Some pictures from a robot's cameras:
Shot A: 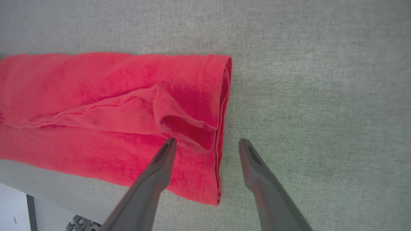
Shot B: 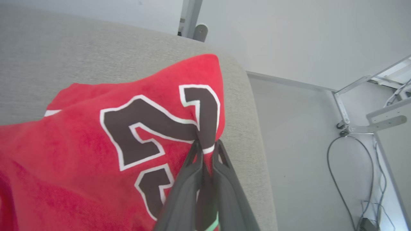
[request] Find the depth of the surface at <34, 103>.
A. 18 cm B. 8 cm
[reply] A.
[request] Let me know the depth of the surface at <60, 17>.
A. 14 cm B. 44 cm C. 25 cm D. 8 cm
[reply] C.
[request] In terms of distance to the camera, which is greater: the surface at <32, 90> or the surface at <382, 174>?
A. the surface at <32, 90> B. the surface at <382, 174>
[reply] B.
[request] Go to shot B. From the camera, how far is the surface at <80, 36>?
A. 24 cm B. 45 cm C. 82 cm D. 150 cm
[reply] A.
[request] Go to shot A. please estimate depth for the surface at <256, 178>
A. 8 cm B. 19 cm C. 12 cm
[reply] A.
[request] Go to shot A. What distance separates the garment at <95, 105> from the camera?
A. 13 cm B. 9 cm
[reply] A.
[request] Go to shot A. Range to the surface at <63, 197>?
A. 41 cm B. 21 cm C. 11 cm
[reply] B.
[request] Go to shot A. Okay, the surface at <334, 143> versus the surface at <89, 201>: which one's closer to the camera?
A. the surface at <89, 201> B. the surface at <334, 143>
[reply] B.
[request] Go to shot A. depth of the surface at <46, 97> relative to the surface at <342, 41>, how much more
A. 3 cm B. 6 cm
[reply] B.
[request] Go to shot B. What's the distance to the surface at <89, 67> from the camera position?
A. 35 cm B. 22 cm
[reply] B.
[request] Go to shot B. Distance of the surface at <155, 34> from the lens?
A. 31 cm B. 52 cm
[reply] A.
